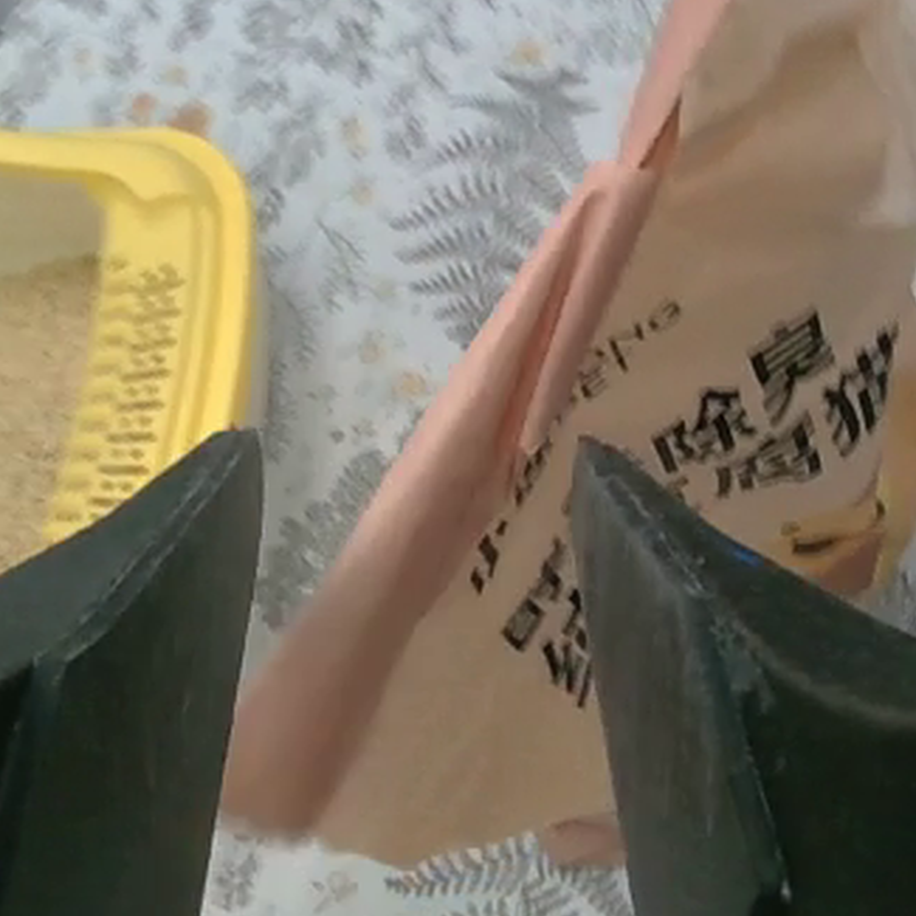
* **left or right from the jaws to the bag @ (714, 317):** right
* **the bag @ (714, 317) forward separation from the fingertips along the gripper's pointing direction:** 63 mm
